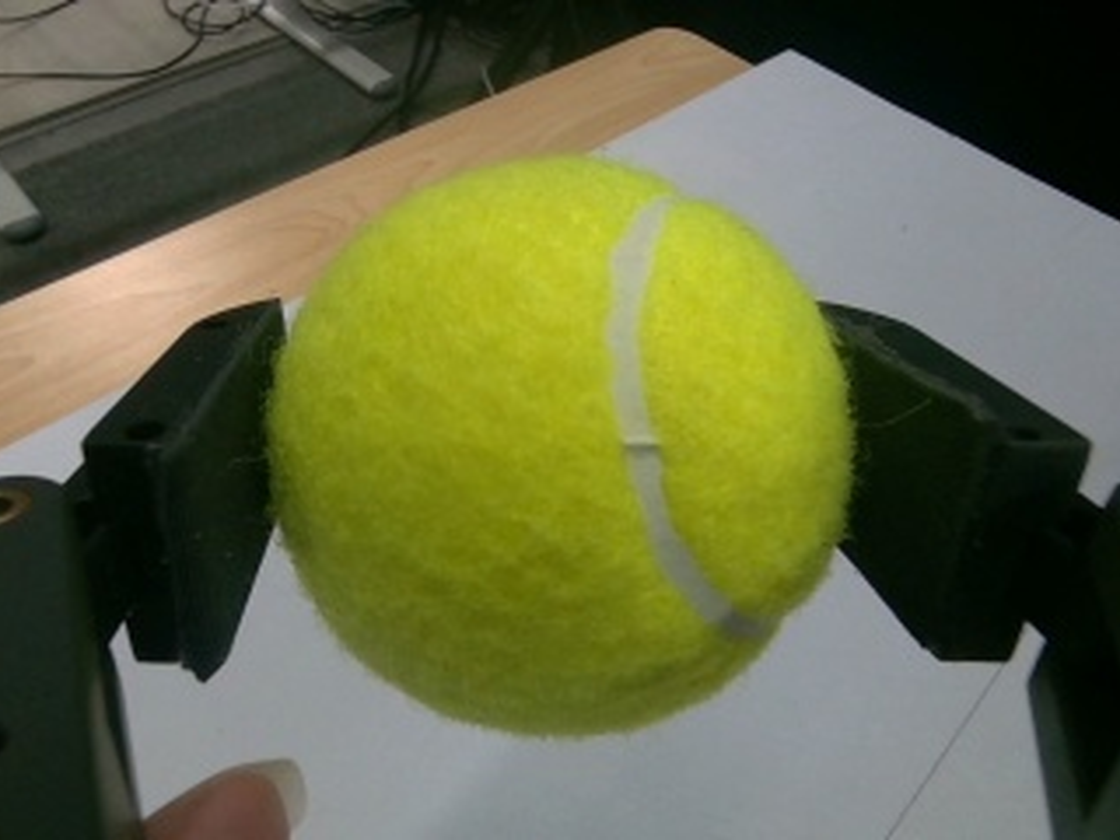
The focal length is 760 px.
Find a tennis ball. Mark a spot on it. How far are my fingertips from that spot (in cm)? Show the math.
Where the fingertips would meet: at (527, 387), depth ≈ 10.8 cm
Tennis ball: at (558, 442), depth ≈ 7.4 cm
Forward = object depth - fingertip depth = 7.4 - 10.8 = -3.4 cm
Right of the fingertips ≈ 0.2 cm
Down from the fingertips ≈ 0.7 cm
Total distance = √(forward² + right² + down²) = √((-3.4)² + 0.2² + 0.7²) = 3.5 cm
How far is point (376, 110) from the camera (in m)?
1.699
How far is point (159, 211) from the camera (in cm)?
142.8
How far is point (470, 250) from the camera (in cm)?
8.1
